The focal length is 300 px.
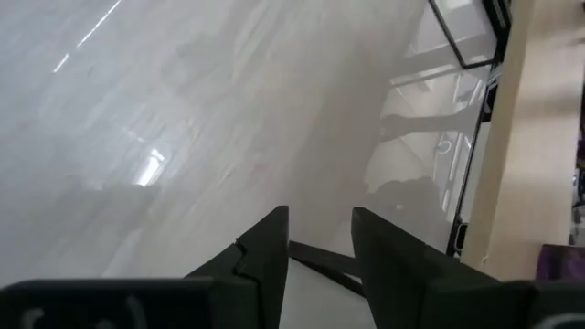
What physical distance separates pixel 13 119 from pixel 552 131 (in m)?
0.36

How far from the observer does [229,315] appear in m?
0.04

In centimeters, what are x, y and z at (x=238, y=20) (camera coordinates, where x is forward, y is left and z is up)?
(22.3, 4.3, 11.2)

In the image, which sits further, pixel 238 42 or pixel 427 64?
pixel 427 64

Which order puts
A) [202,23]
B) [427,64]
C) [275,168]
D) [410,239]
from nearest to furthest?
1. [410,239]
2. [202,23]
3. [275,168]
4. [427,64]

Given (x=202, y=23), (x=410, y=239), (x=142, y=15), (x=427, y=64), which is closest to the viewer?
(x=410, y=239)

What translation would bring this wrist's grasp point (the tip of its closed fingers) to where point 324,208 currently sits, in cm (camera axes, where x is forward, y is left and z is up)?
(17.3, -1.8, -2.0)

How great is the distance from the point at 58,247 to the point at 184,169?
78mm

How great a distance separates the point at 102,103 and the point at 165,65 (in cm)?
4.5

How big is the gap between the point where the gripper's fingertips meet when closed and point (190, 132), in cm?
12.9

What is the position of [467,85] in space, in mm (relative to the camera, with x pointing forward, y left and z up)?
(497, -292, 140)

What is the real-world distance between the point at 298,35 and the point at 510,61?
0.16 m

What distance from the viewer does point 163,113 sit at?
0.620ft

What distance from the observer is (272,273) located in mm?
71

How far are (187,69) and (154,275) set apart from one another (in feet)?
0.45

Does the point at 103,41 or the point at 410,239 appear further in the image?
the point at 103,41

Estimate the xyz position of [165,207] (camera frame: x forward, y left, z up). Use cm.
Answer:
(19.0, 8.3, -2.6)

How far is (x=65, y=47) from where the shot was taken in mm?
157

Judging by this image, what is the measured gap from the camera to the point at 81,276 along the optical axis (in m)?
0.16

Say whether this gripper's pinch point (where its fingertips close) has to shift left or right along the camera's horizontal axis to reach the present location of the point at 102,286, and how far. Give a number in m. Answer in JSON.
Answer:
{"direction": "left", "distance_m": 0.033}

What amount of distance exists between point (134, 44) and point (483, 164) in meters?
0.22

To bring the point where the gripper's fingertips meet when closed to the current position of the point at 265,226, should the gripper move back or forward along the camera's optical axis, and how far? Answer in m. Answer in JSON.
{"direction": "back", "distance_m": 0.022}

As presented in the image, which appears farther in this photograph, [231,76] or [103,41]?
[231,76]

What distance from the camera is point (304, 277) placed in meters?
0.27

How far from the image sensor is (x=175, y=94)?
0.19 metres

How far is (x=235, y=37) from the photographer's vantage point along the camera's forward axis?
222 mm

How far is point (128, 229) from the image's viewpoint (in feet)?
0.58
